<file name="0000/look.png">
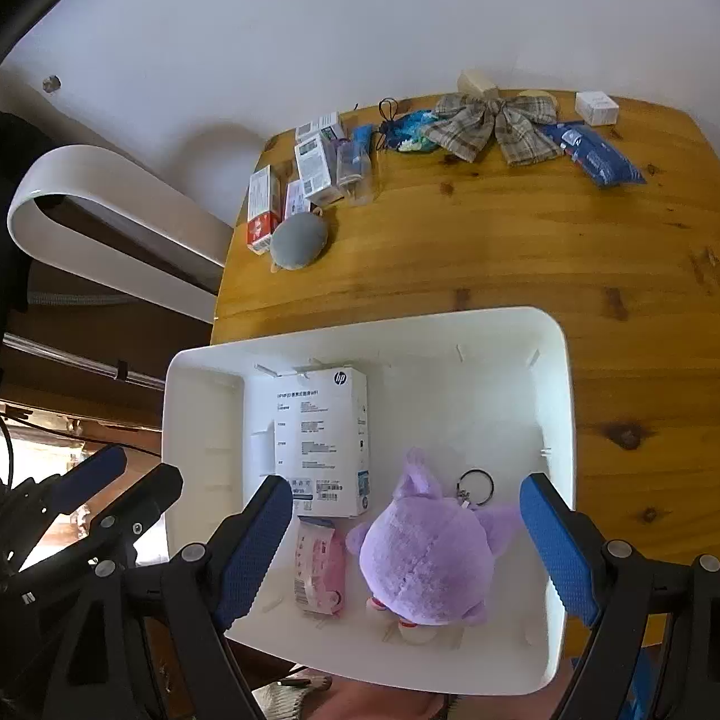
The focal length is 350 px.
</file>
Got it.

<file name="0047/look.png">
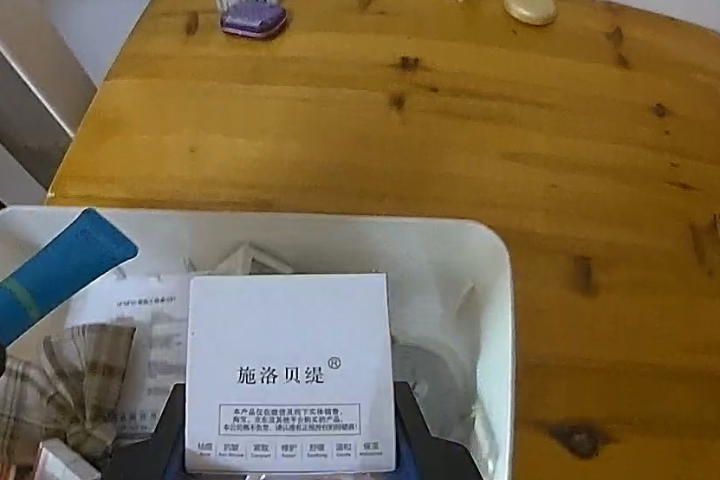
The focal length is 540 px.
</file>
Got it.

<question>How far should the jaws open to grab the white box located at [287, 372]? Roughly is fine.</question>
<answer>0.04 m wide.</answer>
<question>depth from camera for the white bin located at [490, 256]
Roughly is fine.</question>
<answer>Looks like 0.26 m.</answer>
